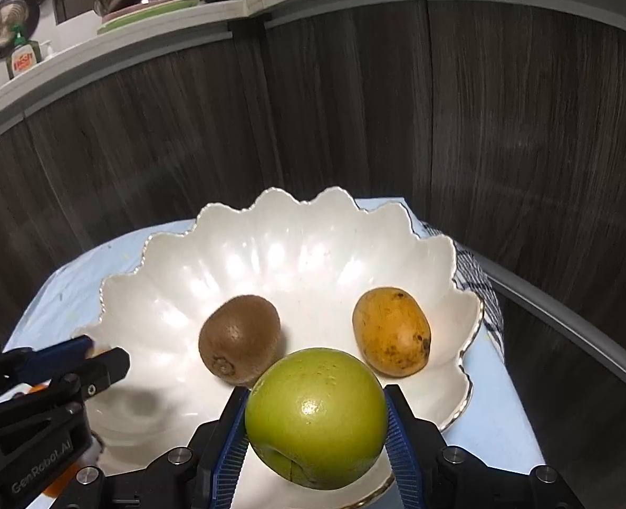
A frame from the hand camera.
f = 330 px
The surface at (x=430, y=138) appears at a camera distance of 0.366 m.
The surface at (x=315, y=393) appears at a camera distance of 0.086 m.
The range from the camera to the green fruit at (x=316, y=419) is 0.082 m.
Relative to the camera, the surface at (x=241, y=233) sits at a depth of 0.315 m.
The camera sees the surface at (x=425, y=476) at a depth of 0.061 m.
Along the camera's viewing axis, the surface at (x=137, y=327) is 0.245 m out.
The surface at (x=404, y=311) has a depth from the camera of 0.194 m.
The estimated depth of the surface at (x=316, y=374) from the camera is 0.091 m.
